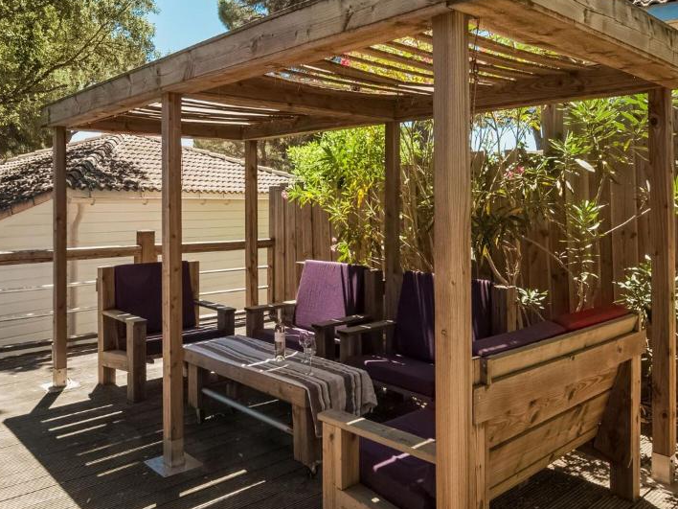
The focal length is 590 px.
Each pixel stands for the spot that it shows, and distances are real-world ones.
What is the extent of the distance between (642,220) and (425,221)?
153cm

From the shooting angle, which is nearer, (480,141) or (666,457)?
(666,457)

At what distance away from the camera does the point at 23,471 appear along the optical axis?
3.10 meters

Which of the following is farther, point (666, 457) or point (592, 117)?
point (592, 117)

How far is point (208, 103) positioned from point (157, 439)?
212cm

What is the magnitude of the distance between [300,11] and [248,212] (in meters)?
3.64

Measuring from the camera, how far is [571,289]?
417 centimetres

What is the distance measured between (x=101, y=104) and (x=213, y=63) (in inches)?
51.4

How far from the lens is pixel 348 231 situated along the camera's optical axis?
5.44 m

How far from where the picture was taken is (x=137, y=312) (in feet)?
15.3

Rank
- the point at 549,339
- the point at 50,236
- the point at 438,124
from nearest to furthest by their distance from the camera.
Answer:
the point at 438,124
the point at 549,339
the point at 50,236

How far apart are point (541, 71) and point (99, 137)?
35.7 ft

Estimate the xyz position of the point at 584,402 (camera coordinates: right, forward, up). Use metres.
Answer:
(1.03, 2.54, -0.61)

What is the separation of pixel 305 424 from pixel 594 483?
1435 millimetres

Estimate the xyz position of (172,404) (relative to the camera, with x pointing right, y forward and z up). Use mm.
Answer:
(-873, 3130, -785)

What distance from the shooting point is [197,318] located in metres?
5.11

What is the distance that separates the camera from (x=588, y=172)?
13.4 feet

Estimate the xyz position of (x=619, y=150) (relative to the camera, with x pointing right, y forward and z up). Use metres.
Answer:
(1.84, 3.90, 0.68)

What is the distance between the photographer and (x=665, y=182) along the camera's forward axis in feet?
9.57

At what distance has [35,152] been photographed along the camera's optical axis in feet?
41.1

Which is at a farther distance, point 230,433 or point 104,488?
point 230,433

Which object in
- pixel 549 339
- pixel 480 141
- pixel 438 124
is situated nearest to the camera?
pixel 438 124

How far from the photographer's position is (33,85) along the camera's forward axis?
9.72 metres
